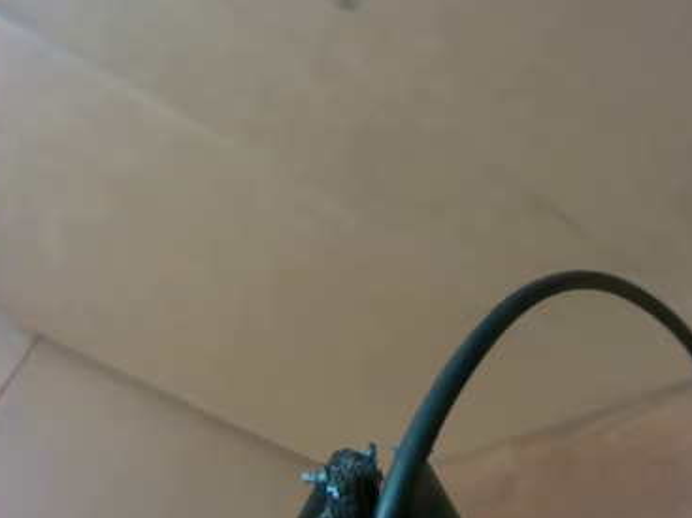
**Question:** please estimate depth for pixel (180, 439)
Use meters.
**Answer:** 1.125m

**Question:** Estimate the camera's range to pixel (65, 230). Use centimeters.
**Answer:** 74.5cm

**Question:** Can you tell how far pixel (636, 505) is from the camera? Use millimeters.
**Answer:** 623mm

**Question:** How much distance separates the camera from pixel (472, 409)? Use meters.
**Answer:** 0.808m

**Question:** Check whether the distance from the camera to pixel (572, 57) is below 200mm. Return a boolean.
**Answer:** false

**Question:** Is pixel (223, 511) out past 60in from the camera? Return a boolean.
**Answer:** false

